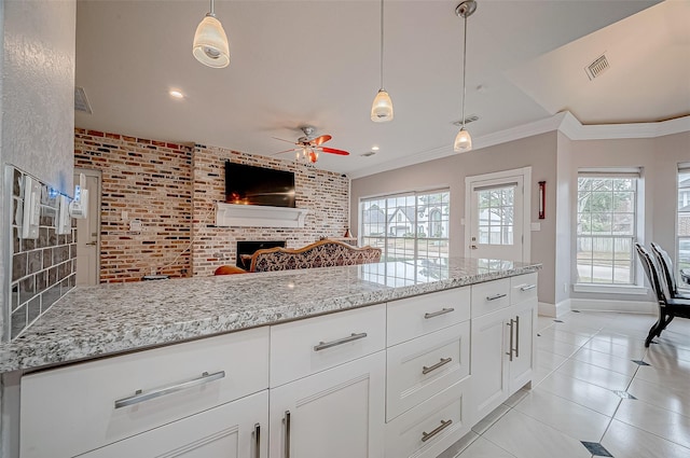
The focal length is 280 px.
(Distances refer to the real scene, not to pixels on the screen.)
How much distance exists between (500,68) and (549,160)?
6.03ft

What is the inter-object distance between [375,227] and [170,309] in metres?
5.99

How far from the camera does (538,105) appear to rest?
330 cm

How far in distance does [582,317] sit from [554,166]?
2.00 meters

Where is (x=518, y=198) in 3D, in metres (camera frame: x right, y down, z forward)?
(2.46, -0.43, 4.04)

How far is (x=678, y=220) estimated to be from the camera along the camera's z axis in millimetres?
3783

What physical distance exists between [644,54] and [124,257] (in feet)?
22.6

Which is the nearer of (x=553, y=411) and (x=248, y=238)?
(x=553, y=411)

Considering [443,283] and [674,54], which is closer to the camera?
[443,283]

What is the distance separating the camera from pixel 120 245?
4.27m

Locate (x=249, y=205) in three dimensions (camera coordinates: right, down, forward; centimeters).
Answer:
(-172, -43, 513)

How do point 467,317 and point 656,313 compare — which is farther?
point 656,313

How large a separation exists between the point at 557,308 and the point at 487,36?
3437mm

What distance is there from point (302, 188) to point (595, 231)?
5052mm

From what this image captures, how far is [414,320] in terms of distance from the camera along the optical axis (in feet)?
3.71

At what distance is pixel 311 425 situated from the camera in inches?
33.5

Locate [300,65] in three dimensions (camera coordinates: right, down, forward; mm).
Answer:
(-397, -1453, 2520)

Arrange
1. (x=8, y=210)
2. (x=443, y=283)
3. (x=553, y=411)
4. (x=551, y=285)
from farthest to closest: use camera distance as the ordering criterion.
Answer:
(x=551, y=285) → (x=553, y=411) → (x=443, y=283) → (x=8, y=210)

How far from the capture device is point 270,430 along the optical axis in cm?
76

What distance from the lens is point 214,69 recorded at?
2.56m

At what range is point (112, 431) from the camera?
1.87 ft

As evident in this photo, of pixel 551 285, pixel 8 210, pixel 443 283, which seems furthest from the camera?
pixel 551 285

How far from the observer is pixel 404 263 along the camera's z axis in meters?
1.93
